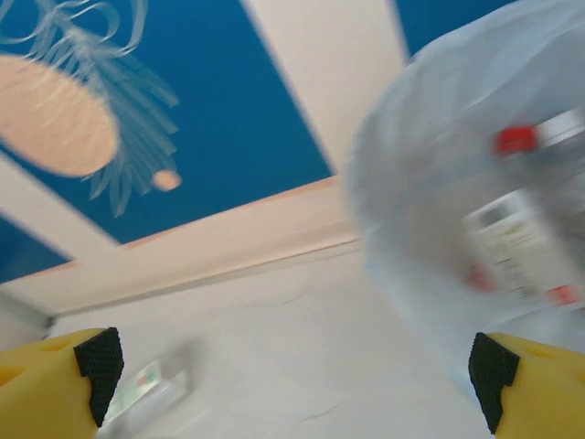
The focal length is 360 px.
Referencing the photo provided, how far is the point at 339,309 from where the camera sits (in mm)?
503

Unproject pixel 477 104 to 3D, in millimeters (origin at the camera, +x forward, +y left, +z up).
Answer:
(310, -163, 100)

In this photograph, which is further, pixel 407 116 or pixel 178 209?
pixel 178 209

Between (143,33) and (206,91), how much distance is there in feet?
0.272

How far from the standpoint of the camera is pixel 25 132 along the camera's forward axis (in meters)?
0.467

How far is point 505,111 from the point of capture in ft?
1.030

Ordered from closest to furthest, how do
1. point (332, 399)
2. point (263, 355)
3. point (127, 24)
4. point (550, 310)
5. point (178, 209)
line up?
1. point (550, 310)
2. point (127, 24)
3. point (332, 399)
4. point (263, 355)
5. point (178, 209)

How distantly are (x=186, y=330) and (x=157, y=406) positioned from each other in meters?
0.130

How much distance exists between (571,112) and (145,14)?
0.394 m

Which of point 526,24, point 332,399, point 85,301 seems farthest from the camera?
point 85,301

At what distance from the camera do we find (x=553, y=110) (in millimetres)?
301

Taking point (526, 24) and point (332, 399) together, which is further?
point (332, 399)

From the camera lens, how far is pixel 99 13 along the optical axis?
0.353m

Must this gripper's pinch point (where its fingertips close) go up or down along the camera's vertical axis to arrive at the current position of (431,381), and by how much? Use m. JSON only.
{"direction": "down", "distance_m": 0.145}

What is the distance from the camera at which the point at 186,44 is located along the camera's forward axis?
37.0 centimetres

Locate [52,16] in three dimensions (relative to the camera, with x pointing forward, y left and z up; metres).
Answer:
(0.358, 0.240, 0.205)

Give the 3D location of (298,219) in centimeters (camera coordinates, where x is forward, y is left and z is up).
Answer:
(55.9, -1.2, -0.1)

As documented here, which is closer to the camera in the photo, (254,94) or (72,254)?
(254,94)

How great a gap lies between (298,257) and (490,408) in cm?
51.8

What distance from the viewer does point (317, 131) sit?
1.439 feet

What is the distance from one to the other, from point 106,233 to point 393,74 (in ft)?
1.709

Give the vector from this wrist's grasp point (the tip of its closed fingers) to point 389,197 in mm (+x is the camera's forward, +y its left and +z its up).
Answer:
(177, -73, 51)

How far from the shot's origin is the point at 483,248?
25.4 centimetres

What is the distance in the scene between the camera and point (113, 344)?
92 millimetres

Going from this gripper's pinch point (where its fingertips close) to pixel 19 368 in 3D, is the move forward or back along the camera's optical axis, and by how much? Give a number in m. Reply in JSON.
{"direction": "back", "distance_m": 0.023}

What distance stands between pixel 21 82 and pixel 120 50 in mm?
138

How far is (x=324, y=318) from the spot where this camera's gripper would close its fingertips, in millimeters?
426
